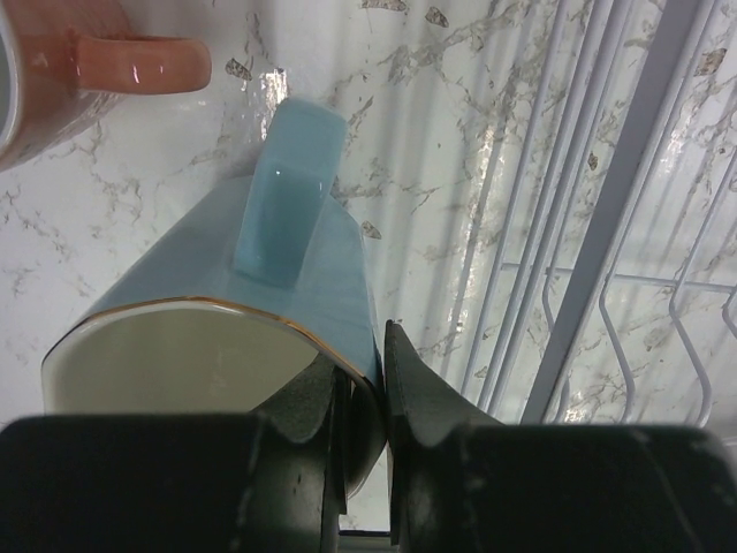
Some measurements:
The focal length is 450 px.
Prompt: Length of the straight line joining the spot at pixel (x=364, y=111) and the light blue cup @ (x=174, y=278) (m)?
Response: around 0.112 metres

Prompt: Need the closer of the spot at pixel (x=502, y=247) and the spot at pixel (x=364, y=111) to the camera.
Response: the spot at pixel (x=364, y=111)

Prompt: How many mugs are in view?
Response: Two mugs are in view, one of them cut off by the edge of the photo.

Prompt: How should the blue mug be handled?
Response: Grip it gently but firmly by its rim or handle, and avoid knocking it against anything, as it could chip.

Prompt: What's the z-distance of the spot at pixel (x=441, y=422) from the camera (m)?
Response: around 0.072 metres

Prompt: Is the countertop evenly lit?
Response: No, there are bright reflections and soft shadows on its glossy surface.

